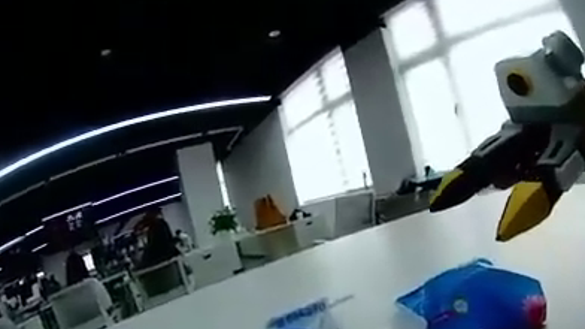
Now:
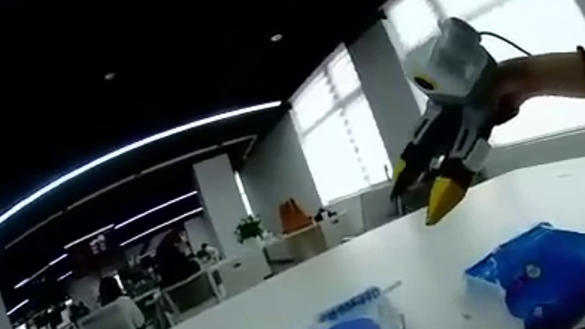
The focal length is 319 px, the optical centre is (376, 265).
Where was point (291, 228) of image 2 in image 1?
[265, 224]
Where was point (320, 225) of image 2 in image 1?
[293, 224]
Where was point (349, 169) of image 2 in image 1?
[329, 172]
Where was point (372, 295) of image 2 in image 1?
[318, 308]
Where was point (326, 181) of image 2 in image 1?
[303, 182]
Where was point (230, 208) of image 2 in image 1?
[208, 197]
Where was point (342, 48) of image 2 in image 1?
[337, 51]
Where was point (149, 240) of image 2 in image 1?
[126, 220]
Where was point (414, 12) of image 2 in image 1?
[413, 24]
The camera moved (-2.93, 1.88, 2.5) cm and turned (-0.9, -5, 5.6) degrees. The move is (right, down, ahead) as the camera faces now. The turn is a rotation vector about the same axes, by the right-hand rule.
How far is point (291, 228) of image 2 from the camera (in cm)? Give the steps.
Same point in image 1: (265, 224)
Lens distortion: small
With the camera's turn undone = (265, 224) rotated by (0.9, 5, -5.6) degrees = (292, 229)
Disparity in x = 292 - 291 = 1 px, too small to triangulate
Depth ~ 337.0 cm
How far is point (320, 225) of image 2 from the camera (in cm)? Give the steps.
Same point in image 1: (293, 224)
Lens distortion: small
With the camera's turn undone = (293, 224) rotated by (0.9, 5, -5.6) degrees = (318, 227)
Disparity in x = 318 - 320 = -2 px, too small to triangulate
Depth ~ 322.9 cm
